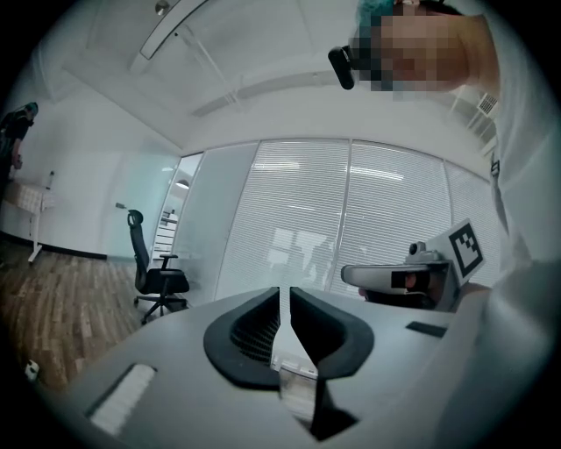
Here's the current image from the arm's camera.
Prompt: What's the distance to pixel <338, 253> from the camera position in feet?
Response: 3.4

Prompt: Please report the distance between the lens and pixel <360, 169>. (in feet)
Response: 3.6

Prompt: Estimate how far from the lens pixel <219, 226> is. (in feet)
Response: 4.8

